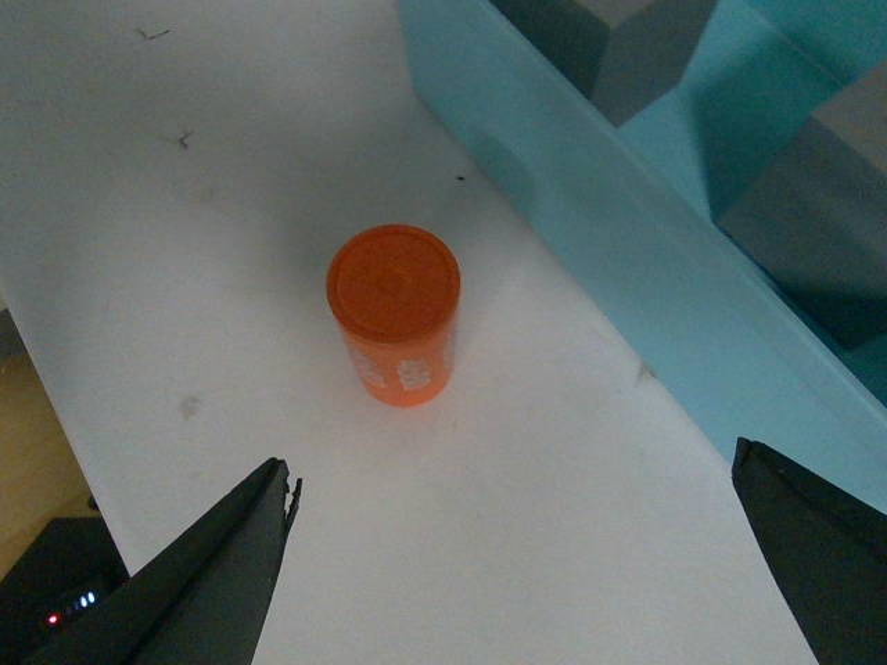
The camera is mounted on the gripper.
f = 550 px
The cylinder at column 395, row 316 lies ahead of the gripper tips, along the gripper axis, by 8.5 centimetres.
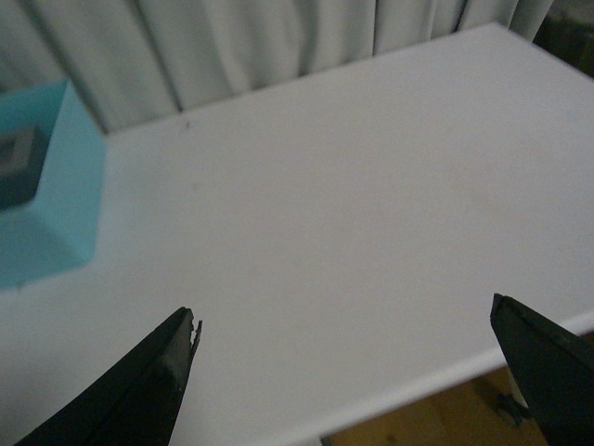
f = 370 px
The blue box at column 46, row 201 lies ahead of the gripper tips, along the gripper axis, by 22.9 centimetres.
